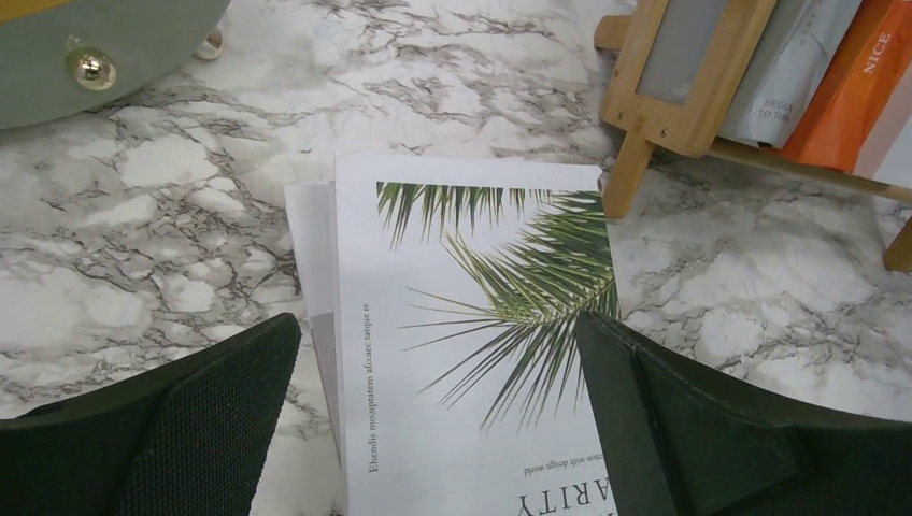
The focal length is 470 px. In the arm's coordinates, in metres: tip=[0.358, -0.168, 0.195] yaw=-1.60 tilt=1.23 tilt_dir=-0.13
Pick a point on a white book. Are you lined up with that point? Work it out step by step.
White book: at (457, 296)
Spot straight below the gripper: (390, 362)
Gap right in the picture ≈ 0.036 m
Gap up in the picture ≈ 0.038 m
Picture right, in the arm's axes = (cos(yaw), sin(yaw)) = (cos(-1.60), sin(-1.60)) = (-0.029, -1.000)
Picture up, in the arm's axes = (-sin(yaw), cos(yaw)) = (1.000, -0.029)
Move = gap right * picture right + gap up * picture up = 0.036 * (-0.029, -1.000) + 0.038 * (1.000, -0.029) = (0.037, -0.037) m
New position = tip + move = (0.358, -0.168) + (0.037, -0.037) = (0.395, -0.205) m
Distance to move = sqrt(0.037^2 + (-0.037)^2) = 0.052 m
Lined up (within 0.02 m)? 0.052 >= 0.02, so no
